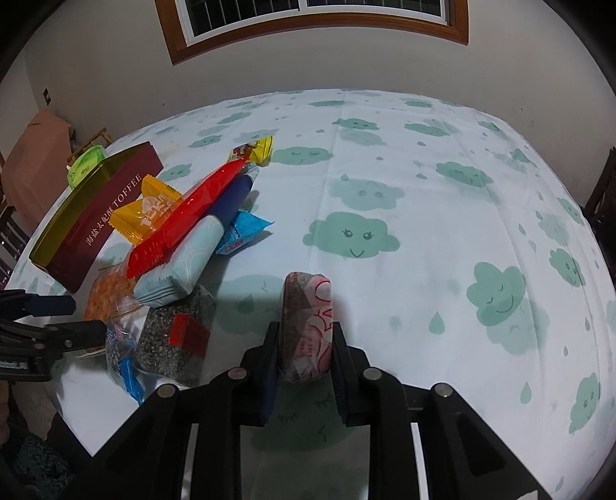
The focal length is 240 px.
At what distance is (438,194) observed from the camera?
185 mm

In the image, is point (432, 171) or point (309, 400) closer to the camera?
point (309, 400)

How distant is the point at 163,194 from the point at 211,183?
5.9 centimetres

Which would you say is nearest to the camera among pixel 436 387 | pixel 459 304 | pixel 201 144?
pixel 436 387

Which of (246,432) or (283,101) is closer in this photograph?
(246,432)

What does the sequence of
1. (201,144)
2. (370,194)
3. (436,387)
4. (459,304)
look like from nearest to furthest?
(436,387), (459,304), (370,194), (201,144)

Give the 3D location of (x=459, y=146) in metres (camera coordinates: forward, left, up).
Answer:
(0.239, -0.212, 0.162)

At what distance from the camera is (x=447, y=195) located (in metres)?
0.18

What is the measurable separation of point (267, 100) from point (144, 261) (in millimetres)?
479

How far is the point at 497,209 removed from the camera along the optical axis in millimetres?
168

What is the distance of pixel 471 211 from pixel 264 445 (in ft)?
0.77

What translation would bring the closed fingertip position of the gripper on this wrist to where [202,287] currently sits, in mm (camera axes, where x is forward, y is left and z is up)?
(2, 61, 24)

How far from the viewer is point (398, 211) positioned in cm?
17.7

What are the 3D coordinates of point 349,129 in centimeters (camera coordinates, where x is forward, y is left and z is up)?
(27.7, -6.3, 18.5)

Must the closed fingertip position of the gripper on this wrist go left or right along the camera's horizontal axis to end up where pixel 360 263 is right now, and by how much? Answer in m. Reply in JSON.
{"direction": "right", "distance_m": 0.037}

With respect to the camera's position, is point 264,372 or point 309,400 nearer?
point 264,372

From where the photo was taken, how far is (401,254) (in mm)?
153

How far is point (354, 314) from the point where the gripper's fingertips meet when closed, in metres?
0.03

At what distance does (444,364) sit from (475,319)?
0.126 ft

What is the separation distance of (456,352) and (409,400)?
0.07 m

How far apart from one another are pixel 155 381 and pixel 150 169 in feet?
0.96

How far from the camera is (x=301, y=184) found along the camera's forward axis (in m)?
0.21

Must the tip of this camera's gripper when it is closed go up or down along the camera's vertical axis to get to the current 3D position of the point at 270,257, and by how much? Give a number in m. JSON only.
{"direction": "up", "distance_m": 0.043}

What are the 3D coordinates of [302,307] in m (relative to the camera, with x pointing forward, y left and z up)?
(0.106, 0.000, -0.019)

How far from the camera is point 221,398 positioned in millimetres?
65

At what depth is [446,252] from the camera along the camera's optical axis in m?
0.15

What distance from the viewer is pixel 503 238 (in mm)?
148
